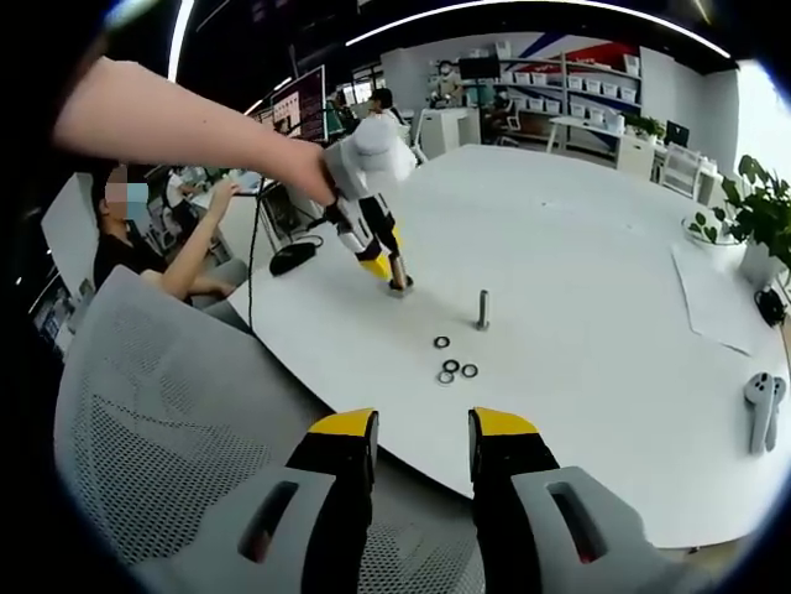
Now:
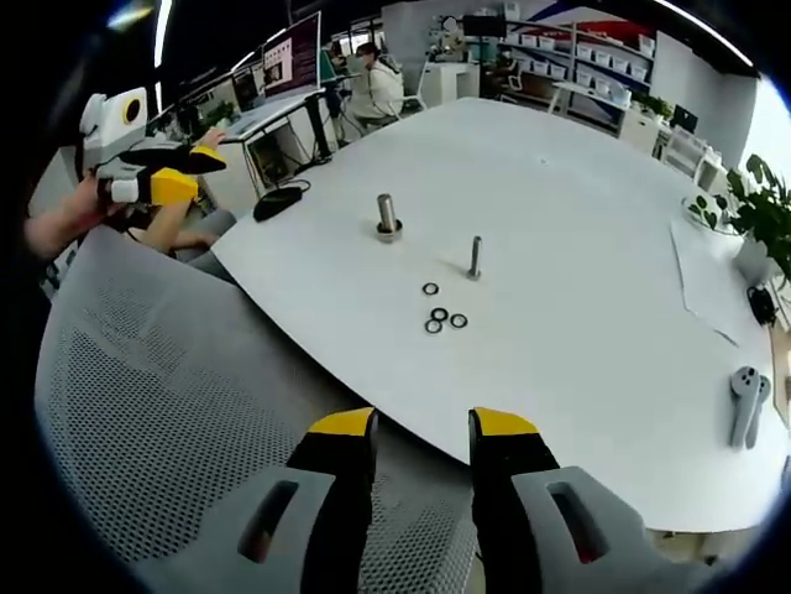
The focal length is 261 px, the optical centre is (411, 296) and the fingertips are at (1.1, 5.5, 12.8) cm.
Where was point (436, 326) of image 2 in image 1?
[448, 376]
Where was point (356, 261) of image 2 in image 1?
[370, 317]
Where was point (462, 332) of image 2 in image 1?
[474, 381]
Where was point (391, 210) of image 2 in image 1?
[401, 268]
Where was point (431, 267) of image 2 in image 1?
[442, 321]
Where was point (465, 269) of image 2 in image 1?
[474, 321]
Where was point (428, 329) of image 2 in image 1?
[441, 380]
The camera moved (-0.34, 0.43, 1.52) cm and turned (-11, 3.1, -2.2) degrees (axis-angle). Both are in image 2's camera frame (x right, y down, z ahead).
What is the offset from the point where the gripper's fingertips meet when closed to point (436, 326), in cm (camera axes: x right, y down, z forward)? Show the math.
Match in image 1: (448, 376)
Lens distortion: small
Without the rotation = (448, 376) rotated by (11, -3.1, 2.2) degrees = (430, 324)
Parallax in x = 430 - 436 = -6 px, too small to triangulate
Depth by eye ≈ 27.4 cm
Right of the camera = (x - centre x) × depth / focal length = (436 - 411) × 27.4 / 261 = 2.6 cm
Down from the camera = (y - centre y) × depth / focal length = (326 - 296) × 27.4 / 261 = 3.1 cm
From the fingertips = (right, down, depth) - fingertips = (2.6, 3.1, 27.4) - (1.1, 5.5, 12.8) = (1.5, -2.4, 14.6) cm
If I closed now, would that point be between the fingertips? no
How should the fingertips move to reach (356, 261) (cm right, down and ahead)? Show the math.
Match in image 1: (370, 317)
Lens distortion: small
Without the rotation = (370, 317) rotated by (11, -3.1, 2.2) degrees = (355, 265)
Parallax in y = 265 - 261 = 4 px, too small to triangulate
Depth by eye ≈ 34.3 cm
Right of the camera = (x - centre x) × depth / focal length = (356 - 411) × 34.3 / 261 = -7.2 cm
Down from the camera = (y - centre y) × depth / focal length = (261 - 296) × 34.3 / 261 = -4.6 cm
From the fingertips = (right, down, depth) - fingertips = (-7.2, -4.6, 34.3) - (1.1, 5.5, 12.8) = (-8.3, -10.1, 21.5) cm
If I closed now, would that point be between the fingertips? no
